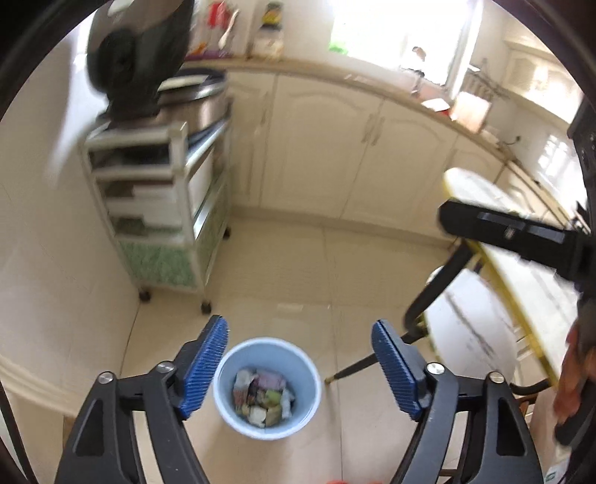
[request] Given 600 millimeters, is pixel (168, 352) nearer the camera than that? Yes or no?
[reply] No.
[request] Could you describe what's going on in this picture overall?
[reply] This is a wide, rounded view of a bright kitchen with pale cabinets, a long counter and a window. A gripper with two ribbed pads reaches in from the bottom, near a round container on the tiled floor. A shelved cart stands on the left, and a table with a marble-like top is on the right, where part of someone's hand can be seen.
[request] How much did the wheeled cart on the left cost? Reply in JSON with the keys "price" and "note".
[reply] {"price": null, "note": "The photo doesn't show what the cart cost, so I can't tell."}
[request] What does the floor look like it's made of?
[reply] It looks like glossy ceramic or stone tile.
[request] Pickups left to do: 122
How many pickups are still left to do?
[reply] 122 pickups
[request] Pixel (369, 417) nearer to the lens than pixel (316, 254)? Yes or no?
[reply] Yes.
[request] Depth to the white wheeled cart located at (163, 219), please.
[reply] Approx. 598 millimeters.
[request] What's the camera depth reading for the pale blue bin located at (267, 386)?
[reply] Approx. 633 millimeters.
